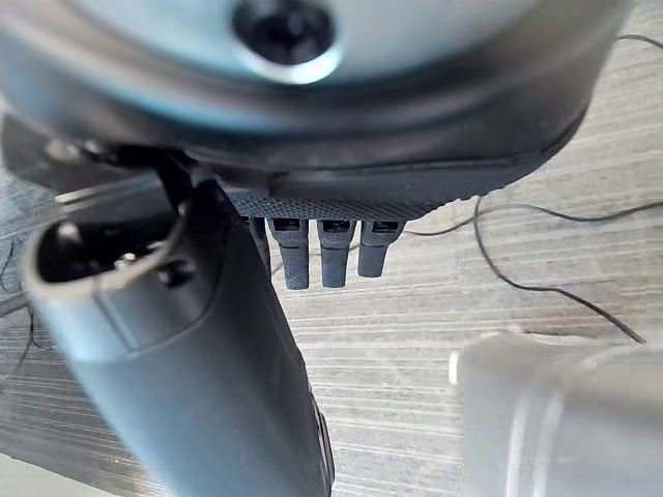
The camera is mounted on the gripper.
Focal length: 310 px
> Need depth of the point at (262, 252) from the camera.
5.6 inches
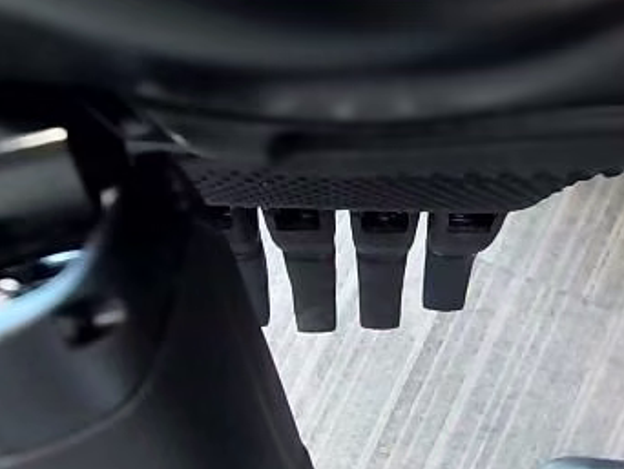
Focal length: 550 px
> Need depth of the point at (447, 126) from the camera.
2.4 inches
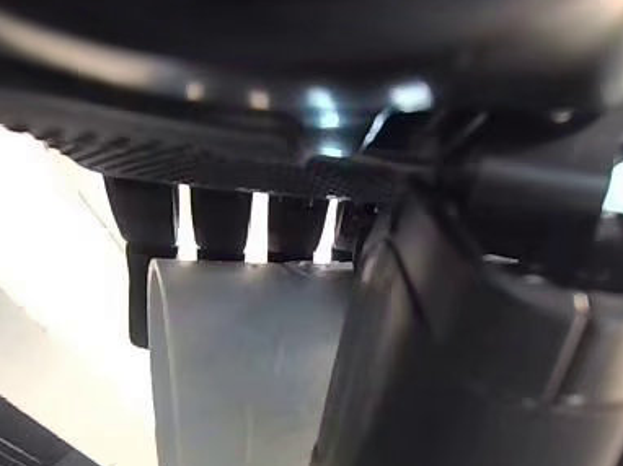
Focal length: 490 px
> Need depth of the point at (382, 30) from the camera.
2.0 inches
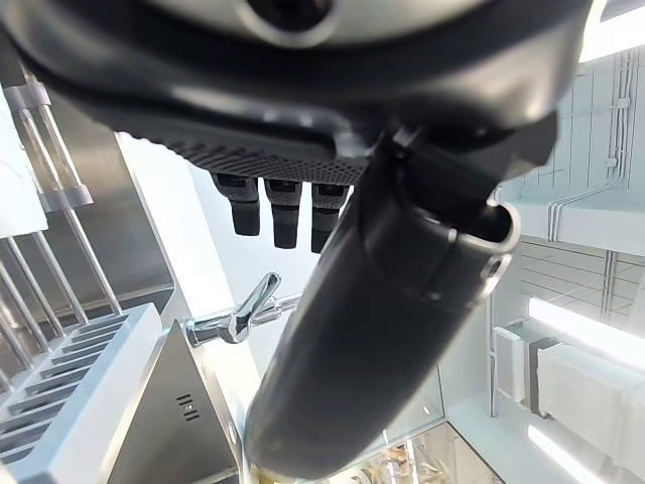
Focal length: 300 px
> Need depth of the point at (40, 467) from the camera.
6.1 inches
